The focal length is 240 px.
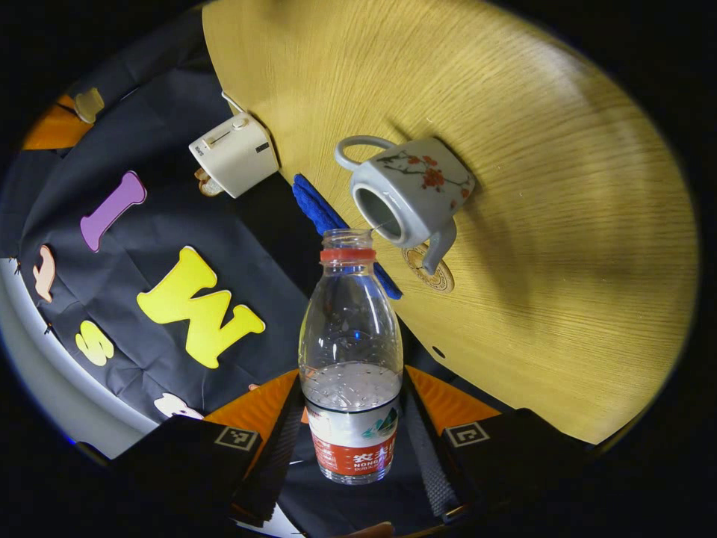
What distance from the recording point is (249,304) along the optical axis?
1.966 ft

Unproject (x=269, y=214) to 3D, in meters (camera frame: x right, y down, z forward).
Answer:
(-0.236, -0.168, 0.593)

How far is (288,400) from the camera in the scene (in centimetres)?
9.7

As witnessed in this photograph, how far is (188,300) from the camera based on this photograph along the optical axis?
555mm

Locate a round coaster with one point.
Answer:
[435,281]

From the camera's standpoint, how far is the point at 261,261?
593 mm

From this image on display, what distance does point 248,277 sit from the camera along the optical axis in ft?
1.937

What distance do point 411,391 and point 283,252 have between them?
56.0 centimetres

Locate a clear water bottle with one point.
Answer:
[349, 351]

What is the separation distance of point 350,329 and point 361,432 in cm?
6.3

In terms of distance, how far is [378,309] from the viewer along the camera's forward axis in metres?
0.108

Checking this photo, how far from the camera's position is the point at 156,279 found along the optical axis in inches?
20.71

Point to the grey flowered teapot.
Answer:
[411, 191]

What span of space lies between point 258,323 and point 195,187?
1.559 feet

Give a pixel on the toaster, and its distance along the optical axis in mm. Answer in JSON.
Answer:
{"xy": [234, 153], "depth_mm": 359}

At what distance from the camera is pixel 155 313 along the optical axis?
0.530 m

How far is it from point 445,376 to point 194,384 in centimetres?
92.7

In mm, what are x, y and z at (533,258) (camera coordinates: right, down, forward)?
(116, -8, 127)

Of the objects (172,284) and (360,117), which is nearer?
(360,117)

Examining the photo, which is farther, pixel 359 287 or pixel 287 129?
pixel 287 129

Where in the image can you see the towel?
[318, 205]

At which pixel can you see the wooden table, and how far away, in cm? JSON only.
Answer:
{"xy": [550, 224], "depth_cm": 9.9}

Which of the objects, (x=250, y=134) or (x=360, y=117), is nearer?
(x=360, y=117)
